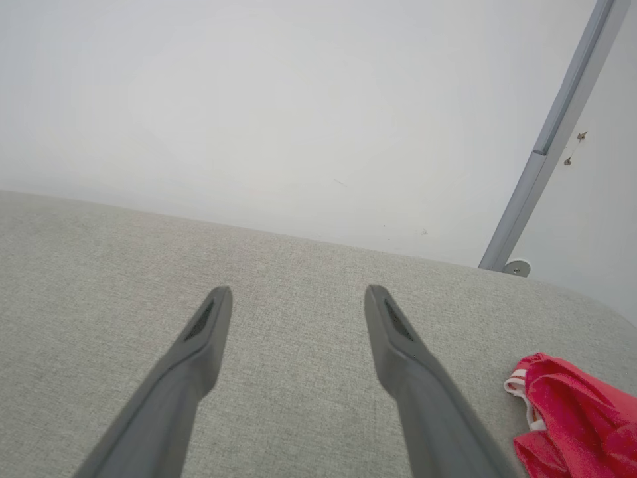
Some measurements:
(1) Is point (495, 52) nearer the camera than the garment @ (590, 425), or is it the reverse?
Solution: That's the garment @ (590, 425).
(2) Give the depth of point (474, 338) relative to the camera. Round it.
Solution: The depth is 12 in.
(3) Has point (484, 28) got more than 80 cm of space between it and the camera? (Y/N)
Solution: N
